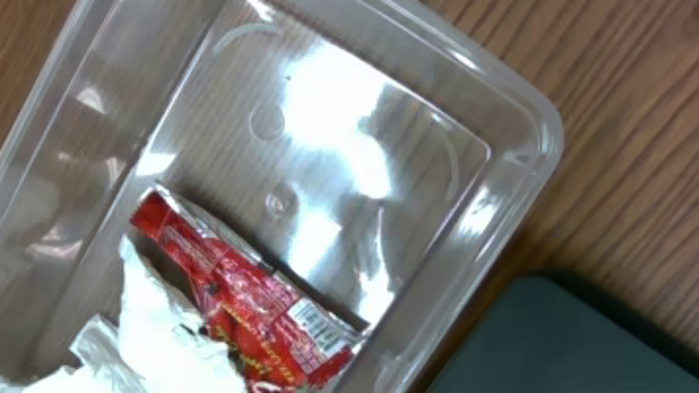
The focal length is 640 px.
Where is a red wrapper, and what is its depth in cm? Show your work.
Pixel: (293, 342)
Opposite edges: (140, 207), (320, 387)
Apparent span = √((320 - 140)² + (387 - 207)²) = 255 px
True span ≈ 12.8 cm
Depth = focal length · true span / apparent span = 640 · 12.8 / 255 = 32.1 cm
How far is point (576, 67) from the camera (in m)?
0.32
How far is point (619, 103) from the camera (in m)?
0.32
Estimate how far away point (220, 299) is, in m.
0.32
